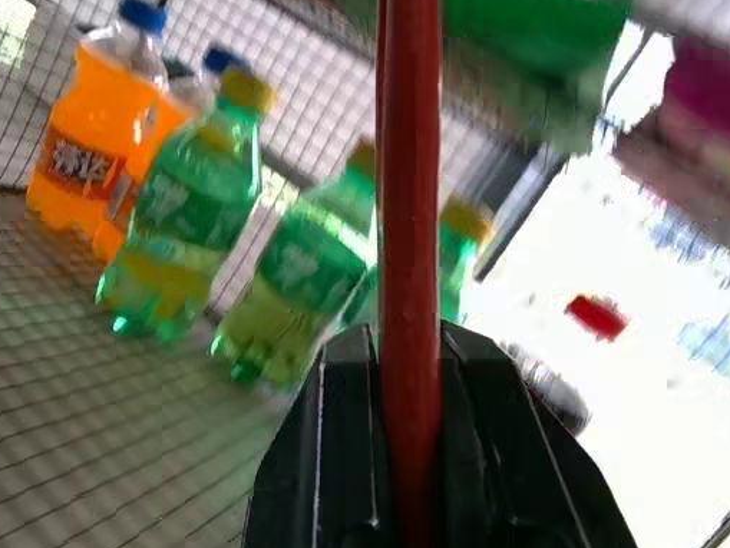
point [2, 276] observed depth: 306 millimetres
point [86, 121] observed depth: 356 millimetres
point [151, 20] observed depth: 368 millimetres
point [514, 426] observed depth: 67 millimetres
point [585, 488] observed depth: 62 millimetres
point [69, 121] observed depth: 357 millimetres
